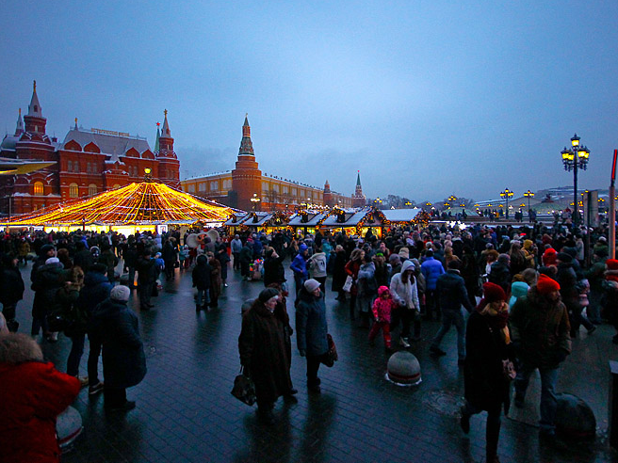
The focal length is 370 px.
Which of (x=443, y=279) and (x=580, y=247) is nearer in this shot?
(x=443, y=279)

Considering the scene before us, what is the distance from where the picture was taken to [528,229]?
18145 mm

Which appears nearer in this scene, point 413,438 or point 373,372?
point 413,438

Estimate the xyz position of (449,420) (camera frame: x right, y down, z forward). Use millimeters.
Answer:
(1593, 2132, 4065)

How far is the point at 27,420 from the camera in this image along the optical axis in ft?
6.49

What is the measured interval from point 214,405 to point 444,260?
7011 mm

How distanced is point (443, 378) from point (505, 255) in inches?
120

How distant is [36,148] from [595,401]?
64359 millimetres

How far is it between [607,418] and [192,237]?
16.4 meters

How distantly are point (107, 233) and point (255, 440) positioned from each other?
24043 mm

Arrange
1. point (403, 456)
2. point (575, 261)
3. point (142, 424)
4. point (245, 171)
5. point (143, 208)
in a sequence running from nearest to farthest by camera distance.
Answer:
point (403, 456) → point (142, 424) → point (575, 261) → point (143, 208) → point (245, 171)

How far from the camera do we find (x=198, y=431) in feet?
13.4

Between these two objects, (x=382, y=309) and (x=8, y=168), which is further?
(x=8, y=168)

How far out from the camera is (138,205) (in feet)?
94.4

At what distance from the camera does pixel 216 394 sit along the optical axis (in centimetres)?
492

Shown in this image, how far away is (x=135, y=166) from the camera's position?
62711 mm

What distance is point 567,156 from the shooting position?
56.2 ft

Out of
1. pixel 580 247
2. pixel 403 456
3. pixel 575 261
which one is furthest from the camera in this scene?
pixel 580 247

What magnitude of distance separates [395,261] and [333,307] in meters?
2.34

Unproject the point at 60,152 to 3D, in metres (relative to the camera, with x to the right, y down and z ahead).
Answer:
(-35.63, -11.34, 54.76)

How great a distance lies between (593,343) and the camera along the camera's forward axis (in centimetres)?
617

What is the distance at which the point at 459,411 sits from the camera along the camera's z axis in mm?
4222

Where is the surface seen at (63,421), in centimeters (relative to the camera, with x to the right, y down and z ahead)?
(-249, 194, 392)
